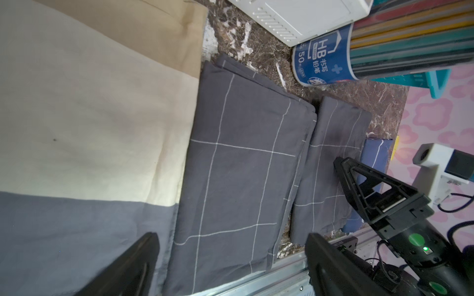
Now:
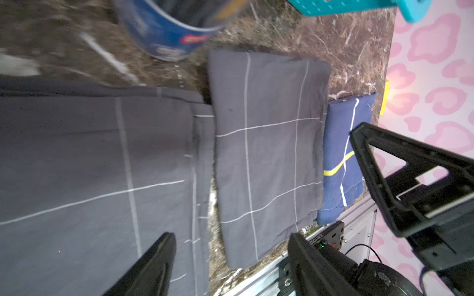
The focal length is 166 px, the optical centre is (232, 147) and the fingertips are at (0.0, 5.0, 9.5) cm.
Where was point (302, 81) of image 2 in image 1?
[355, 121]
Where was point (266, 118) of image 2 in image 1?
[333, 140]
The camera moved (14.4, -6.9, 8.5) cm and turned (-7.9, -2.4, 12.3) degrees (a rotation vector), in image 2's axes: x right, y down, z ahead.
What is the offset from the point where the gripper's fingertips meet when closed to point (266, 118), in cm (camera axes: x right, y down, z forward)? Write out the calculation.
In image 1: (333, 140)
Lens distortion: small
Without the rotation = (333, 140) rotated by (7.9, 2.4, -12.3) degrees = (339, 93)
Shift in x = 339 − 266 = 73 px
Pixels from centre = 339 − 232 = 107 px
Depth = (focal length × move right − pixels from centre × move ahead) / shift = (166 × 14.4 − 107 × 8.5) / 73 = (2390.4 − 909.5) / 73 = 1480.9 / 73 = 20.3 cm
Right of the camera ≈ 4.1 cm
Down from the camera ≈ -3.3 cm
From the fingertips = (right, down, depth) − fingertips = (4.1, -3.3, 20.3) − (0.0, 5.0, 9.5) = (4.1, -8.3, 10.8) cm
Between the fingers? no
